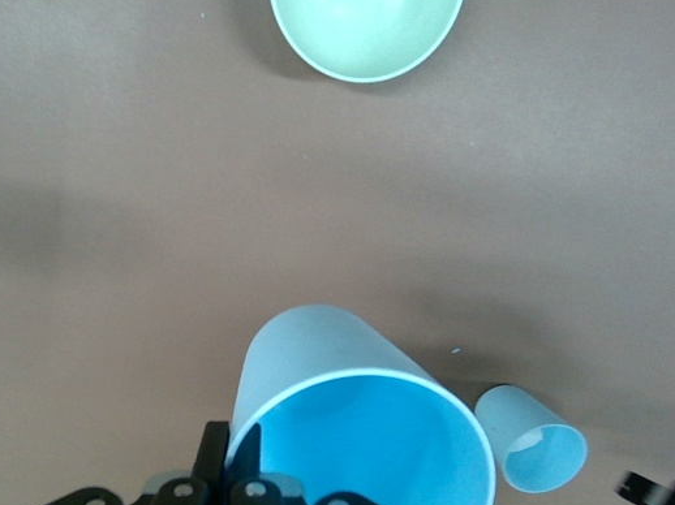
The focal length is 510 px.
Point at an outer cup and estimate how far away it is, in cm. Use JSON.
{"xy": [538, 449], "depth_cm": 48.9}
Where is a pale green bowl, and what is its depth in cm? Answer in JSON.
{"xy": [361, 20], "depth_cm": 38.3}
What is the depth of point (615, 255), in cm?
47.5
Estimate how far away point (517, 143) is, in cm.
43.4
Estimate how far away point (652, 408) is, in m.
0.538
